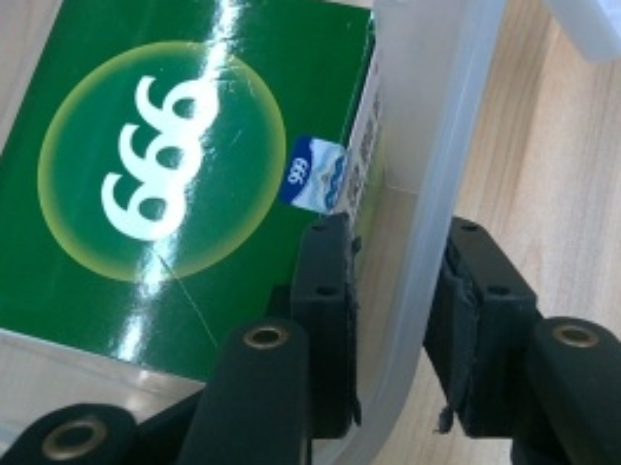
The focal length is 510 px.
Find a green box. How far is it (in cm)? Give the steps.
Location: (142, 218)
Opposite edges: (13, 127), (341, 209)
Apparent span = √((341 − 13)² + (209 − 127)²) = 338 px
True span ≈ 7.4 cm
Distance = focal length × true span / apparent span = 510 × 7.4 / 338 = 11.2 cm
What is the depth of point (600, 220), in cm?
17.7
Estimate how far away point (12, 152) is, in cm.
11.0
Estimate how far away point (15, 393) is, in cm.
18.1
